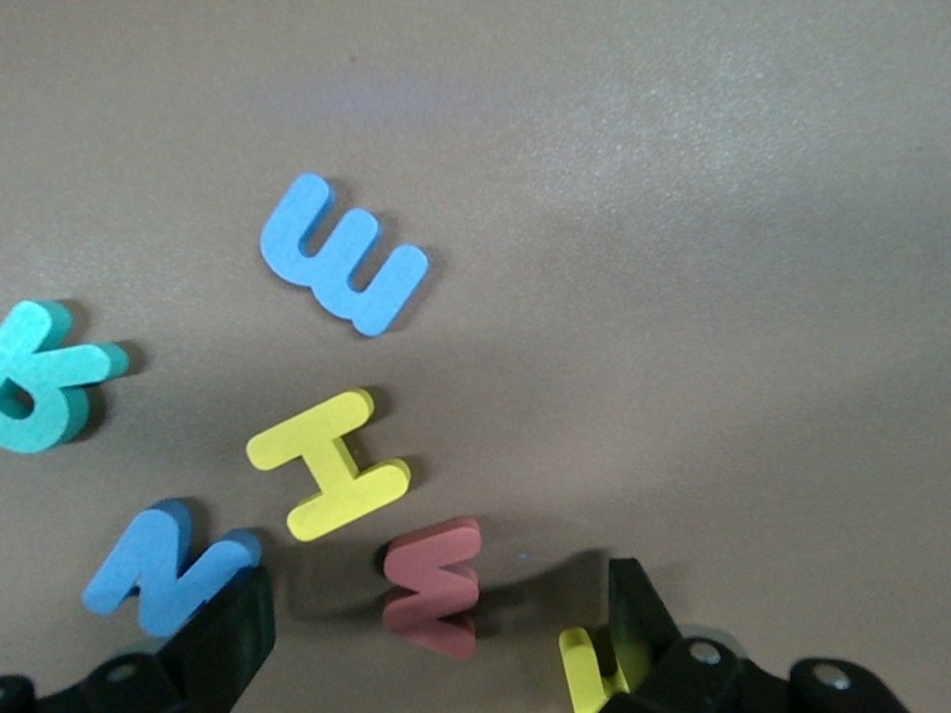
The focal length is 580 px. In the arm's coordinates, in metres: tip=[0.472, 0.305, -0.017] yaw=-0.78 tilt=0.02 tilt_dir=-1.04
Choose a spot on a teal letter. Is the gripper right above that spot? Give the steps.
Teal letter: at (45, 391)
Going straight down, the gripper lands at: (440, 567)
Offset right in the picture: about -0.092 m
Offset up in the picture: about 0.056 m
Picture right, in the arm's axes = (cos(yaw), sin(yaw)) = (cos(-0.78), sin(-0.78)) = (0.711, -0.703)
Picture up, in the arm's axes = (-sin(yaw), cos(yaw)) = (0.703, 0.711)
Move = offset right * picture right + offset up * picture up = -0.092 * (0.711, -0.703) + 0.056 * (0.703, 0.711) = (-0.026, 0.104) m
Target = tip + move = (0.472, 0.305) + (-0.026, 0.104) = (0.446, 0.409) m
Distance to move = sqrt((-0.026)^2 + 0.104^2) = 0.107 m
Lined up (within 0.02 m)? 0.107 >= 0.02, so no
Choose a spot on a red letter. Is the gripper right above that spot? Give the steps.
Red letter: at (431, 571)
Going straight down, the gripper lands at: (440, 567)
Offset right in the picture: about -0.001 m
Offset up in the picture: about 0.008 m
Picture right, in the arm's axes = (cos(yaw), sin(yaw)) = (cos(-0.78), sin(-0.78)) = (0.711, -0.703)
Picture up, in the arm's axes = (-sin(yaw), cos(yaw)) = (0.703, 0.711)
Move = offset right * picture right + offset up * picture up = -0.001 * (0.711, -0.703) + 0.008 * (0.703, 0.711) = (0.005, 0.006) m
Target = tip + move = (0.472, 0.305) + (0.005, 0.006) = (0.477, 0.311) m
Distance to move = sqrt(0.005^2 + 0.006^2) = 0.008 m
Lined up (within 0.02 m)? 0.008 < 0.02, so yes
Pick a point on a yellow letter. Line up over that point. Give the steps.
Yellow letter: at (587, 667)
Going straight down, the gripper lands at: (440, 567)
Offset right in the picture: about 0.039 m
Offset up in the picture: about -0.019 m
Picture right, in the arm's axes = (cos(yaw), sin(yaw)) = (cos(-0.78), sin(-0.78)) = (0.711, -0.703)
Picture up, in the arm's axes = (-sin(yaw), cos(yaw)) = (0.703, 0.711)
Move = offset right * picture right + offset up * picture up = 0.039 * (0.711, -0.703) + (-0.019) * (0.703, 0.711) = (0.014, -0.041) m
Target = tip + move = (0.472, 0.305) + (0.014, -0.041) = (0.486, 0.264) m
Distance to move = sqrt(0.014^2 + (-0.041)^2) = 0.043 m
Lined up before moving (within 0.02 m)? 0.043 >= 0.02, so no
